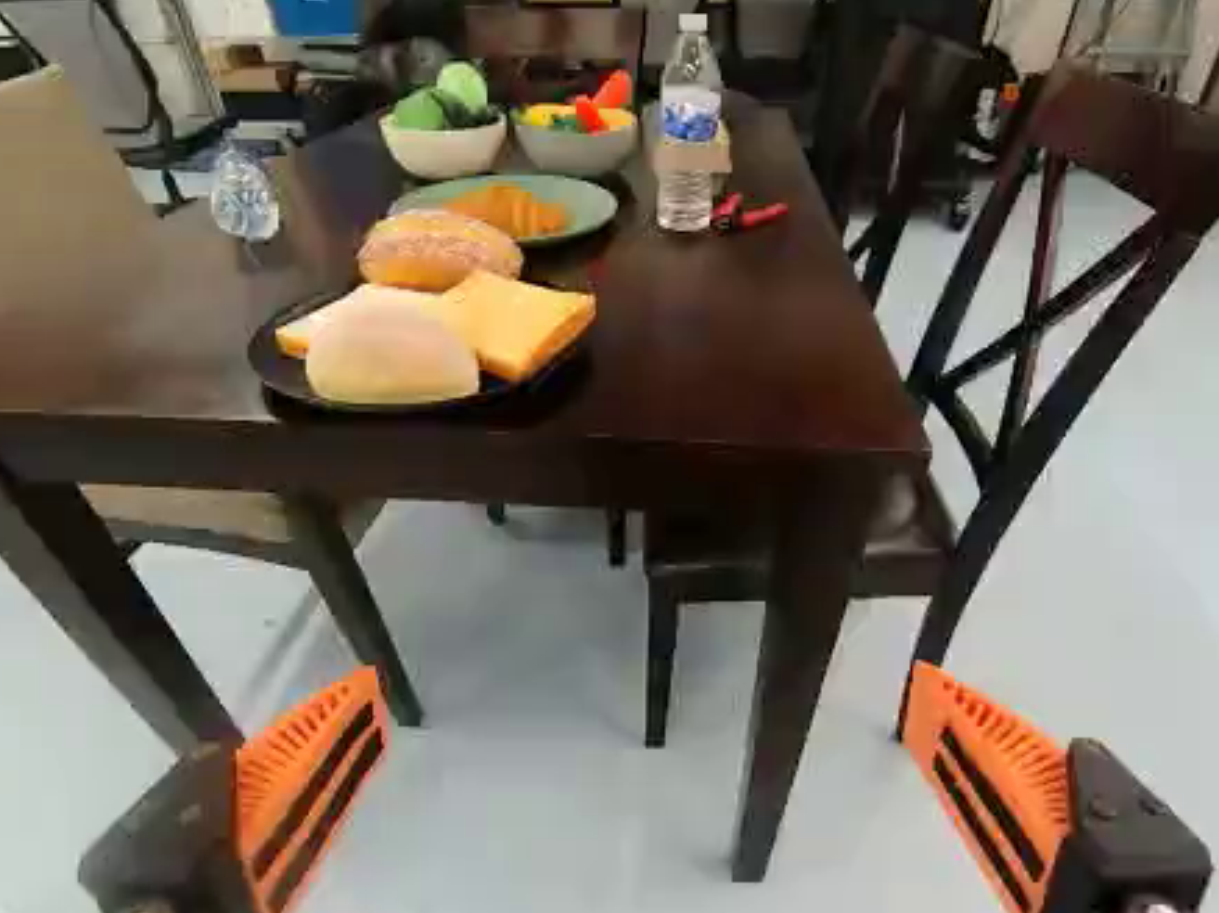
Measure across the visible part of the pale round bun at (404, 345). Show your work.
True span ≈ 9.8 cm
Opposite edges: (307, 345), (468, 345)
Span in the image = 468 − 307 = 161 px
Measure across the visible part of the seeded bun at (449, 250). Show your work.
True span ≈ 13.1 cm
Opposite edges: (360, 250), (519, 250)
Span in the image = 519 − 360 = 159 px
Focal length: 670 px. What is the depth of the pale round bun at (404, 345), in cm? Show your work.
Depth = focal length × true span / span in the image = 670 × 9.8 / 161 = 40.8 cm
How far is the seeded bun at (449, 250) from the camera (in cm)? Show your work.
Depth = focal length × true span / span in the image = 670 × 13.1 / 159 = 55.2 cm
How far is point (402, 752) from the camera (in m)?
1.026
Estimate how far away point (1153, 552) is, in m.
1.386
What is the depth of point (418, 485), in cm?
46.7
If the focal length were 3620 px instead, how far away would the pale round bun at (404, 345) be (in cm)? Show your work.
Depth = focal length × true span / span in the image = 3620 × 9.8 / 161 = 220.3 cm
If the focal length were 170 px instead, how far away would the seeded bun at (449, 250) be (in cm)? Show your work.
Depth = focal length × true span / span in the image = 170 × 13.1 / 159 = 14.0 cm
